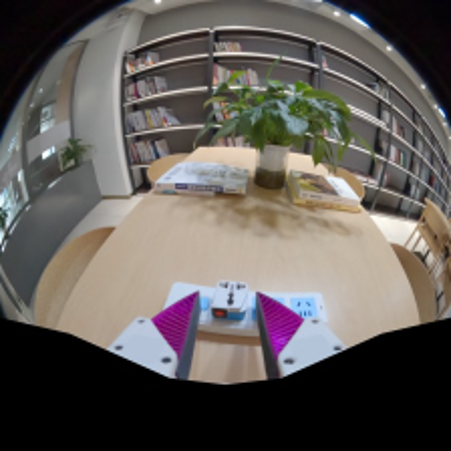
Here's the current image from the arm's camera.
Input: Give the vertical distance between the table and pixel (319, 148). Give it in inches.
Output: approximately 5.9 inches
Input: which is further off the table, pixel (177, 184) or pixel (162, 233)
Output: pixel (177, 184)
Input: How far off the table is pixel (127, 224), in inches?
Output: approximately 0.0 inches
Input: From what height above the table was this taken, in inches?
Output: approximately 8.6 inches
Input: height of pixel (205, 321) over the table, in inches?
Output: approximately 1.1 inches
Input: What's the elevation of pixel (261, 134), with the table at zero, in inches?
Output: approximately 6.7 inches
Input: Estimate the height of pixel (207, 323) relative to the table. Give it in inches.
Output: approximately 1.1 inches
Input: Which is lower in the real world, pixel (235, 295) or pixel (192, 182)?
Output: pixel (192, 182)
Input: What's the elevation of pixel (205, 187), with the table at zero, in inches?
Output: approximately 0.9 inches
